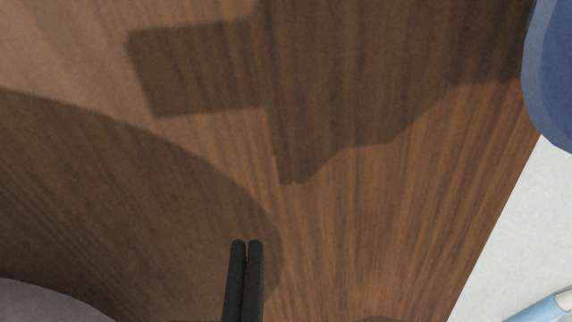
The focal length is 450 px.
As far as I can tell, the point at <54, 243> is 0.146m from the camera.
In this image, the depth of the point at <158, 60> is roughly 0.095m.
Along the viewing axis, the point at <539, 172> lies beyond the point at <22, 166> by 0.028m.
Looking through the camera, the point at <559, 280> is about 0.217m away.
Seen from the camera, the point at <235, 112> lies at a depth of 0.109m.
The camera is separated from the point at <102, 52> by 0.092m.
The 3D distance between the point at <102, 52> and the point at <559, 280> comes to 0.226m.
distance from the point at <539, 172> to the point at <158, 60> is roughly 0.122m
